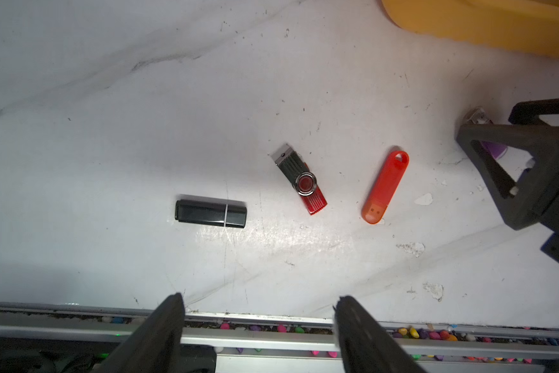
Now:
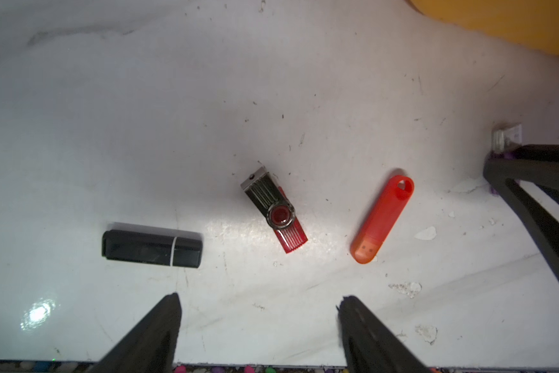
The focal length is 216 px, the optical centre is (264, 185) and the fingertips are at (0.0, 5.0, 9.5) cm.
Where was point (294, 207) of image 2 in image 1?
[315, 178]
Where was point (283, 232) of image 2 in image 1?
[308, 198]
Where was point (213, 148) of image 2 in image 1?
[253, 135]
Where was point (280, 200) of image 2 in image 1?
[304, 172]
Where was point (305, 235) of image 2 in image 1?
[325, 200]
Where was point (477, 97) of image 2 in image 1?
[454, 86]
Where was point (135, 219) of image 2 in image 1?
[196, 191]
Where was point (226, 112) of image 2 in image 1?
[262, 109]
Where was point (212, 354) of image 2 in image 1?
[253, 306]
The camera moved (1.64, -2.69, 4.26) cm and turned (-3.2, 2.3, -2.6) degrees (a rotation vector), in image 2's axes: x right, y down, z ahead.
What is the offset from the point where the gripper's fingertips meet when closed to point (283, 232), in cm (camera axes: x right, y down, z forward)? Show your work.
Same point in image 1: (308, 198)
Lens distortion: small
With the camera's turn undone = (308, 198) rotated by (3.2, -2.3, 2.6) degrees = (299, 188)
Shift in y = 188 - 232 = -44 px
Pixels from centre = 188 - 185 = 3 px
Depth = (focal length · move down - pixels from centre · move ahead) / shift = (216 · (-2.69) - 3 · 4.26) / (-44) = (-581.04 - 12.78) / (-44) = -593.82 / (-44) = 13.5 cm
Right of the camera ≈ 1.2 cm
Down from the camera ≈ 2.7 cm
Offset = (right, down, depth) - fingertips = (1.2, 2.7, 13.5) - (0.0, 5.0, 9.5) = (1.2, -2.3, 4.0) cm
Between the fingers? no
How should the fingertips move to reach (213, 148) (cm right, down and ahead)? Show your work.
Same point in image 1: (253, 135)
Lens distortion: small
With the camera's turn undone = (253, 135) rotated by (3.2, -2.3, 2.6) degrees = (247, 121)
Shift in x = 247 - 213 = 34 px
Pixels from centre = 247 - 264 = -17 px
Depth = (focal length · move right - pixels from centre · move ahead) / shift = (216 · 1.64 - (-17) · 4.26) / 34 = (354.24 - (-72.42)) / 34 = 426.66 / 34 = 12.5 cm
Right of the camera = (x - centre x) · depth / focal length = (213 - 264) · 12.5 / 216 = -3.0 cm
Down from the camera = (y - centre y) · depth / focal length = (148 - 185) · 12.5 / 216 = -2.1 cm
Offset = (right, down, depth) - fingertips = (-3.0, -2.1, 12.5) - (0.0, 5.0, 9.5) = (-3.0, -7.1, 3.0) cm
Between the fingers? no
